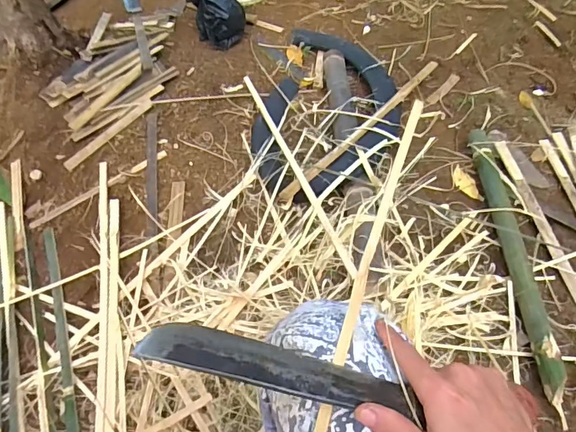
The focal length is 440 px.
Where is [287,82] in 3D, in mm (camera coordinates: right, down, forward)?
(-1, -371, 1227)

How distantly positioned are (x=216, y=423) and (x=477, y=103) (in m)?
0.980

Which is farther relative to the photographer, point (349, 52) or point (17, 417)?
point (349, 52)

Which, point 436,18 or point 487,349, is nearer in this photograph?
point 487,349

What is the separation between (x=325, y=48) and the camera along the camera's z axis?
130.9 centimetres

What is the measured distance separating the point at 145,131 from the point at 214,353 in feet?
2.786

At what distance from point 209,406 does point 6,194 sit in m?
0.694

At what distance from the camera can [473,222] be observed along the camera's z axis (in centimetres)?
90.8

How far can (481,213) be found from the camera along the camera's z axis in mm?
915

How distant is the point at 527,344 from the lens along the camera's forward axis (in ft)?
2.470

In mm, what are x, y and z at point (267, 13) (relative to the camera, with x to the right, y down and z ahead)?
(-67, -683, 1488)

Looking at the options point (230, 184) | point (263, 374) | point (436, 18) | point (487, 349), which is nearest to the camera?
point (263, 374)

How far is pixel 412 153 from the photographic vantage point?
1043 millimetres

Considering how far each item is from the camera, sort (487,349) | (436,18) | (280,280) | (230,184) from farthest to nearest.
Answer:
(436,18), (230,184), (280,280), (487,349)

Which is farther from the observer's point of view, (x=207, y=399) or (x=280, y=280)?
(x=280, y=280)

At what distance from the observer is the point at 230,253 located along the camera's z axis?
92.7 centimetres

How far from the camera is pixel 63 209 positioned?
3.321ft

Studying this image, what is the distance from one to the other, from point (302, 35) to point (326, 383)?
119.5cm

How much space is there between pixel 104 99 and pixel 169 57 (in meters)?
0.237

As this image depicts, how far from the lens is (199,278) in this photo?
879mm

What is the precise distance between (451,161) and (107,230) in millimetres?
788

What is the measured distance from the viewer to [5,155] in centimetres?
109.6

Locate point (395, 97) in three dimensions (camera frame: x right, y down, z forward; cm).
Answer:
(27.8, -30.6, 112.8)
